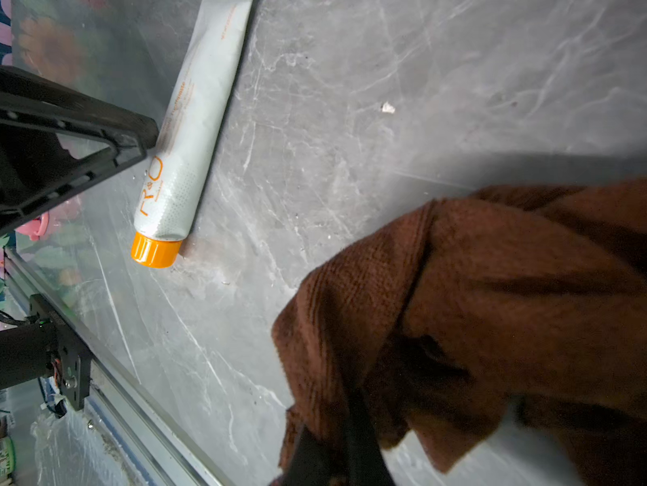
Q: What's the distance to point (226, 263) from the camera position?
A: 18.1 cm
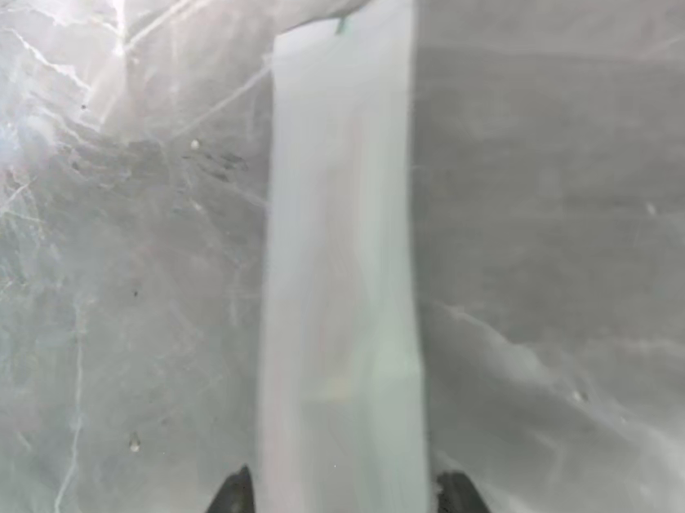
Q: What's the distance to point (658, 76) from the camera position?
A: 11.7 cm
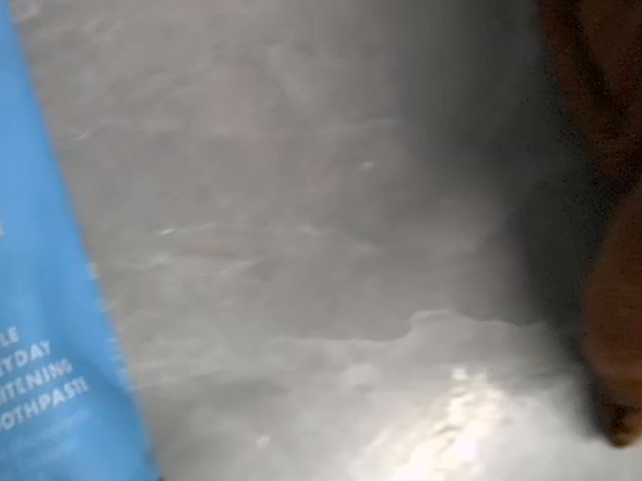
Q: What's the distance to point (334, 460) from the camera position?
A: 13.8 cm
